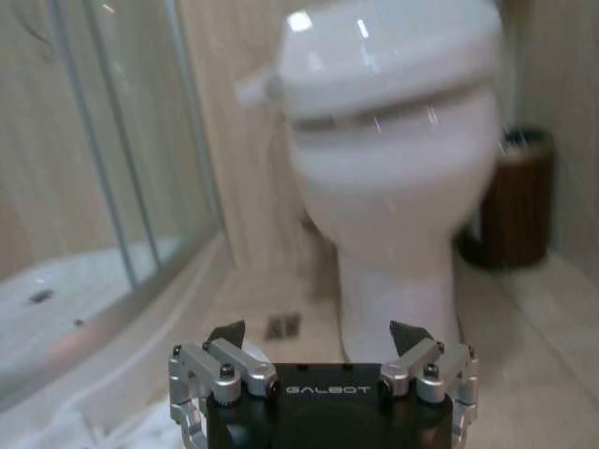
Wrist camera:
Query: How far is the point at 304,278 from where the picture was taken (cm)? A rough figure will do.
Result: Its depth is about 112 centimetres.
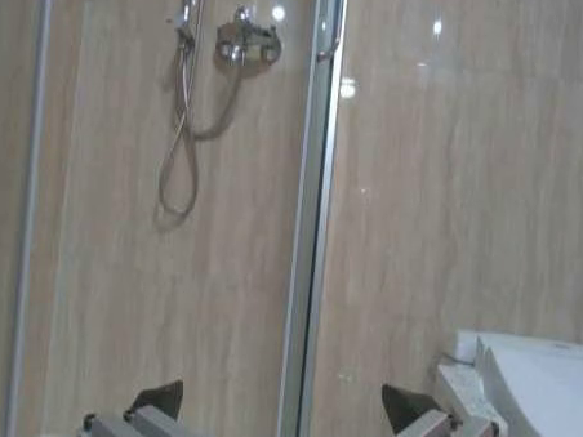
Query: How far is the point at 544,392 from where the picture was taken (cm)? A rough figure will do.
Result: Its depth is about 88 centimetres.
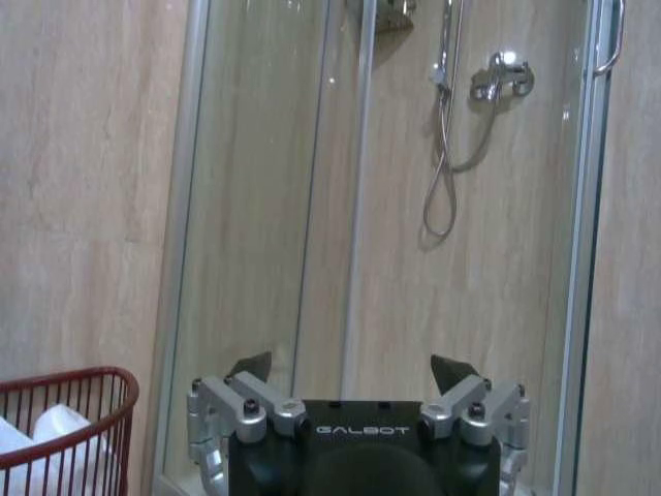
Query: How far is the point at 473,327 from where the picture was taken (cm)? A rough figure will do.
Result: Its depth is about 123 centimetres.
